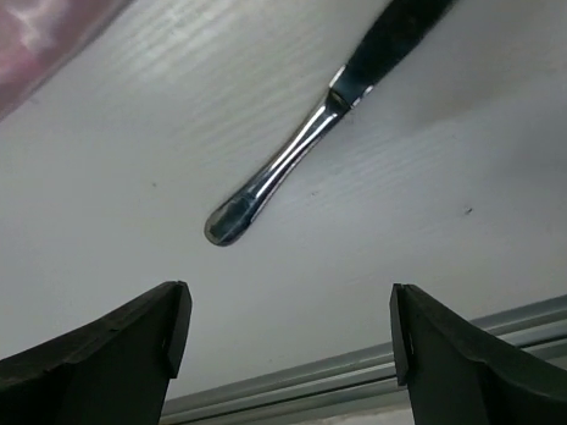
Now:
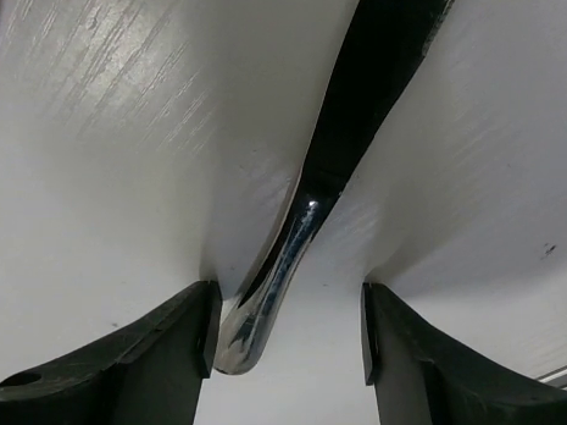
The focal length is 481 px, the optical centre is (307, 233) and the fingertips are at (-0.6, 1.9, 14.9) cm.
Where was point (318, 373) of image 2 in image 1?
[282, 271]
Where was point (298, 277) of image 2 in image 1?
[294, 174]
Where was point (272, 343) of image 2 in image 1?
[256, 230]
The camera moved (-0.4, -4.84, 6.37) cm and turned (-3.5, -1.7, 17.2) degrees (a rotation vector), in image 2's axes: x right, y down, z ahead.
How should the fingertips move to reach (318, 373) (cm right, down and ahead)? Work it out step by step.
Match in image 1: (282, 271)
Lens distortion: small
Corrected for the turn = (282, 271) rotated by (3.5, 1.7, -17.2) degrees = (304, 245)
Shift in y = 245 - 373 = -128 px
Pixels from centre = 245 - 233 = 12 px
Depth = (focal length * move down - pixels from centre * move ahead) / shift = (481 * (-4.84) - 12 * 6.37) / (-128) = (-2328.04 - 76.44) / (-128) = -2404.48 / (-128) = 18.8 cm
Right of the camera = (x - centre x) * depth / focal length = (318 - 307) * 18.8 / 481 = 0.4 cm
Down from the camera = (y - centre y) * depth / focal length = (373 - 233) * 18.8 / 481 = 5.5 cm
Offset = (right, down, depth) - fingertips = (0.4, 5.5, 18.8) - (-0.6, 1.9, 14.9) = (1.0, 3.6, 3.9) cm
If I closed now, would that point be between the fingertips? no
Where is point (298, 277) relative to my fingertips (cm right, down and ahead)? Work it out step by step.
Match in image 1: (294, 174)
Lens distortion: small
Corrected for the turn = (294, 174) rotated by (3.5, 1.7, -17.2) degrees = (287, 149)
Shift in y = 149 - 277 = -128 px
Pixels from centre = 149 - 233 = -84 px
Depth = (focal length * move down - pixels from centre * move ahead) / shift = (481 * (-4.84) - (-84) * 6.37) / (-128) = (-2328.04 - (-535.08)) / (-128) = -1792.96 / (-128) = 14.0 cm
Right of the camera = (x - centre x) * depth / focal length = (298 - 307) * 14.0 / 481 = -0.3 cm
Down from the camera = (y - centre y) * depth / focal length = (277 - 233) * 14.0 / 481 = 1.3 cm
Offset = (right, down, depth) - fingertips = (-0.3, 1.3, 14.0) - (-0.6, 1.9, 14.9) = (0.3, -0.6, -0.9) cm
If I closed now, would that point be between the fingertips? maybe
